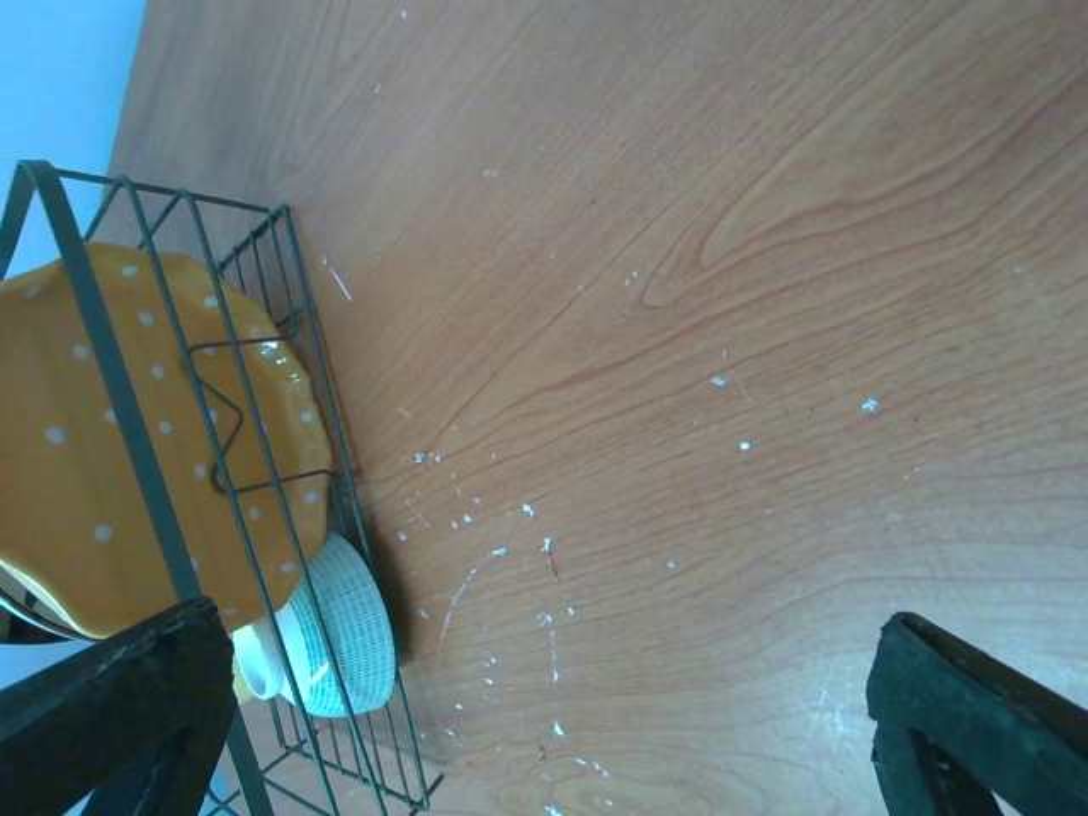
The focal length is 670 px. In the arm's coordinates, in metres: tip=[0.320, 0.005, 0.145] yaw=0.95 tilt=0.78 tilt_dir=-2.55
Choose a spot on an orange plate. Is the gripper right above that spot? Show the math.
Orange plate: at (77, 539)
Going straight down, the gripper lands at: (874, 432)
Offset right in the image ≈ -0.254 m
Offset up in the image ≈ -0.060 m
Image right, in the arm's axes = (cos(yaw), sin(yaw)) = (cos(0.95), sin(0.95)) = (0.582, 0.813)
Image up, in the arm's axes = (-sin(yaw), cos(yaw)) = (-0.813, 0.582)
Move = offset right × image right + offset up × image up = -0.254 × (0.582, 0.813) + (-0.060) × (-0.813, 0.582) = (-0.099, -0.241) m
New position = tip + move = (0.320, 0.005) + (-0.099, -0.241) = (0.221, -0.236) m
Length of the move = √((-0.099)² + (-0.241)²) = 0.261 m
Lined up (within 0.02 m)? 0.261 ≥ 0.02, so no
